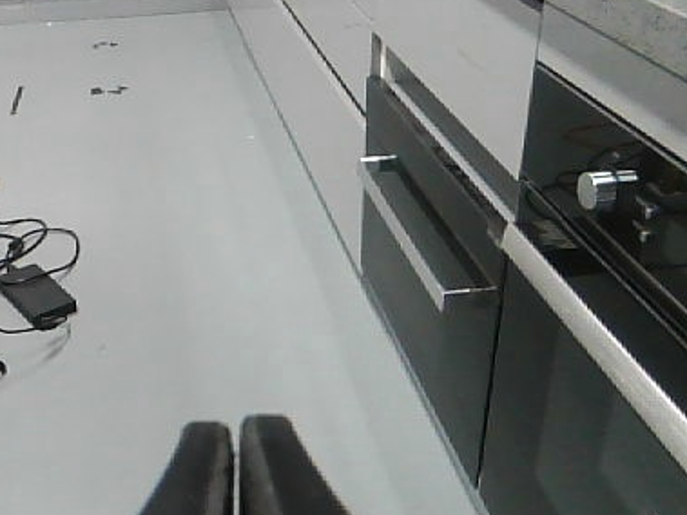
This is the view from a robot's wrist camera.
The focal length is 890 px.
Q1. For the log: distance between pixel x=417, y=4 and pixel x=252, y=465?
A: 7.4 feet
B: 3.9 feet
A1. B

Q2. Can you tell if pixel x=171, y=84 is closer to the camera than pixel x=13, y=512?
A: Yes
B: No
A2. B

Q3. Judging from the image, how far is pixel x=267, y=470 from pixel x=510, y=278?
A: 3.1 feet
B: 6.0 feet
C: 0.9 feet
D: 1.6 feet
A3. A

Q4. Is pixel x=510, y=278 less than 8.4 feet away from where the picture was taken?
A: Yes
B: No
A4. A

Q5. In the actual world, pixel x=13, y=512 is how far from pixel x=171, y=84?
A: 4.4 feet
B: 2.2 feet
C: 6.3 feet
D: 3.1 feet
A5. C

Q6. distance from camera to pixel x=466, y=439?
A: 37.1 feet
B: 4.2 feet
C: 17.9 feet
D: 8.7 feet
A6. B

